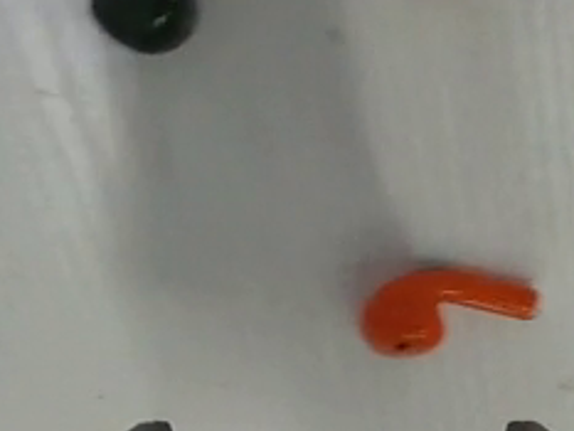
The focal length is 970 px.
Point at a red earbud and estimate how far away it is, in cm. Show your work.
Location: (402, 326)
Edges: (362, 330), (517, 281)
Span in the image = sqrt((517 - 362)^2 + (330 - 281)^2) = 163 px
Real span ≈ 3.0 cm
Distance from the camera = focal length * real span / span in the image = 970 * 3.0 / 163 = 17.9 cm
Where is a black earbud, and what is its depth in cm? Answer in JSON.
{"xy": [146, 6], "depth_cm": 14.3}
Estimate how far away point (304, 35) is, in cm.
15.5
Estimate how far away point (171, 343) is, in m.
0.180
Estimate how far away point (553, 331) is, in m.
0.183
